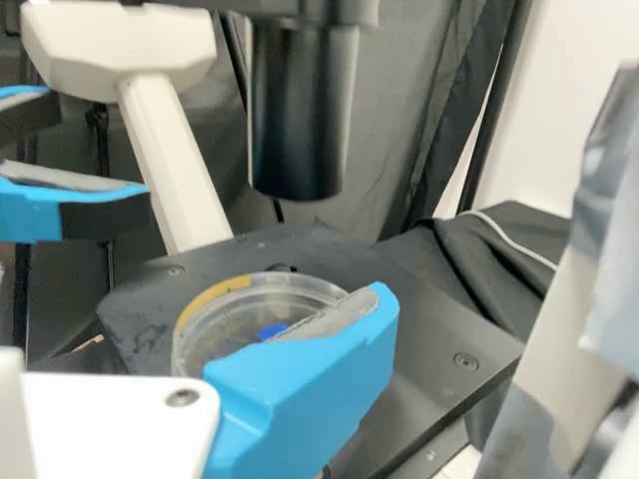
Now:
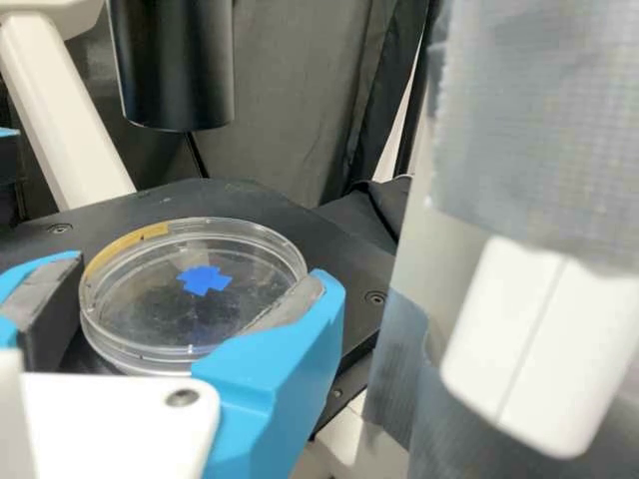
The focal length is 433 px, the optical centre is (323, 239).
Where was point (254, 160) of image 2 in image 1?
hidden
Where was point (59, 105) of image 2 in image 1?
[174, 157]
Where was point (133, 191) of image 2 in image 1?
[231, 234]
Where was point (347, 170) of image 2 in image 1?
[410, 201]
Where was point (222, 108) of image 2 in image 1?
[335, 182]
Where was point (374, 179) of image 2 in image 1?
[437, 211]
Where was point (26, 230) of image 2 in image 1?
[145, 270]
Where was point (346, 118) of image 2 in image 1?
[412, 152]
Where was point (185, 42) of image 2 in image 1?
[312, 130]
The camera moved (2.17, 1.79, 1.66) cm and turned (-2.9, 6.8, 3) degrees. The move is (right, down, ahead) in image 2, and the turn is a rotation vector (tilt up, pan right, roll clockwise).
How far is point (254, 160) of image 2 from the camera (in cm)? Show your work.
Same point in image 1: hidden, so can't triangulate
Estimated depth: about 103.3 cm
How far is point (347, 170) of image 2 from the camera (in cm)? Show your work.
Same point in image 1: (410, 201)
Lens distortion: small
With the camera's turn undone = (410, 201) rotated by (2.9, -6.8, -3) degrees = (355, 176)
Disparity in x = 355 - 347 = 8 px, too small to triangulate
Estimated depth: about 117.0 cm
